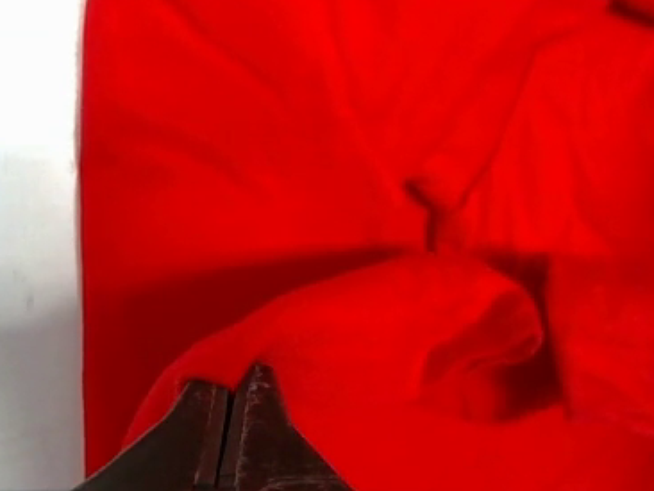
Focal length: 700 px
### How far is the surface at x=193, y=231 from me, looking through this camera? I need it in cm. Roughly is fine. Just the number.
20

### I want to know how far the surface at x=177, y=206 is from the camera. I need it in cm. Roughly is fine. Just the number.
20

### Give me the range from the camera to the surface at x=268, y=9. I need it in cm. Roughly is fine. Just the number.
19

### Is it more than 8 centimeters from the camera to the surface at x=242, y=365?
yes

